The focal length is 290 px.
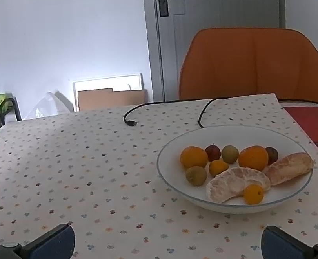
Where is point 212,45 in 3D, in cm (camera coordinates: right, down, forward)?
(15.7, -25.3, 84.8)

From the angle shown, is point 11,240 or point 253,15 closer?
point 11,240

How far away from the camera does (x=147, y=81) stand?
1922 mm

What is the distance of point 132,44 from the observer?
1.83 metres

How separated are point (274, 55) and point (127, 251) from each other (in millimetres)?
769

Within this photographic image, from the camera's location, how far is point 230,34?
86.1 cm

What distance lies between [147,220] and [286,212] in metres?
0.17

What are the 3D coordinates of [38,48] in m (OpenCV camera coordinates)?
(-0.818, -0.565, 1.836)

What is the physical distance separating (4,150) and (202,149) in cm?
42.4

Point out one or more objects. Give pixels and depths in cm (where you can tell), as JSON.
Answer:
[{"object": "white plate", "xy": [288, 141], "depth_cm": 41.0}, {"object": "black cable", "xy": [169, 102]}, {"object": "orange chair", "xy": [252, 65], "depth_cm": 86.7}]

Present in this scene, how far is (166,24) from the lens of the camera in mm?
1754

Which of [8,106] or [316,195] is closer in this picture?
[316,195]

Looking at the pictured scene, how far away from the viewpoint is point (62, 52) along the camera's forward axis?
1852 millimetres

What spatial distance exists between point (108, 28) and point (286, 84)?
4.231ft

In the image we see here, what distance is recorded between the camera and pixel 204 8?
1705mm

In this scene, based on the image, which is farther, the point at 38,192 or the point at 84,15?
the point at 84,15

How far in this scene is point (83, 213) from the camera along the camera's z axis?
361 mm

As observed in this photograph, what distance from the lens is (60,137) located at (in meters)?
0.59
